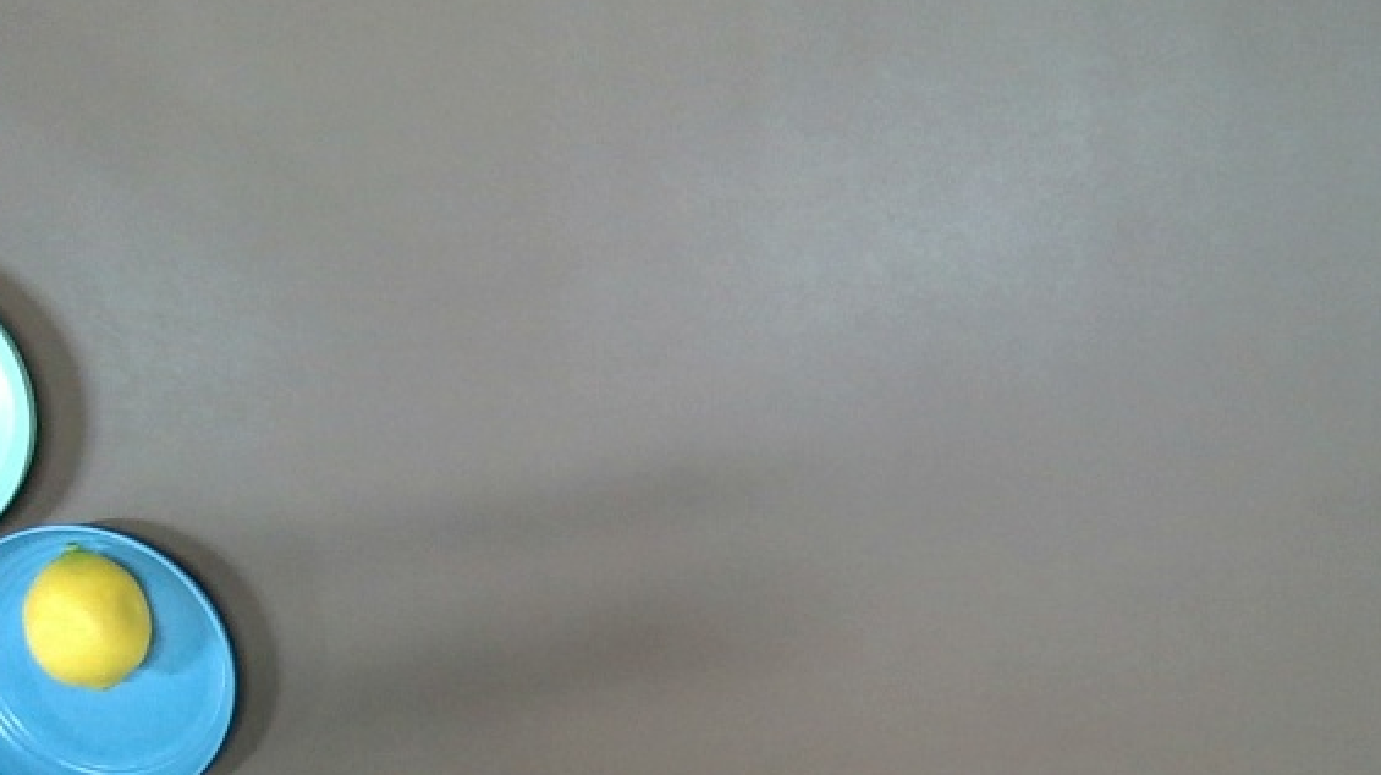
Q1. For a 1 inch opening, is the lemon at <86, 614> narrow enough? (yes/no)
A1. No.

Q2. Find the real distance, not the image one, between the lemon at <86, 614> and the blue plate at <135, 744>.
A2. 4.5 inches.

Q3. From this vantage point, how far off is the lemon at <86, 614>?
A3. 22.8 inches.

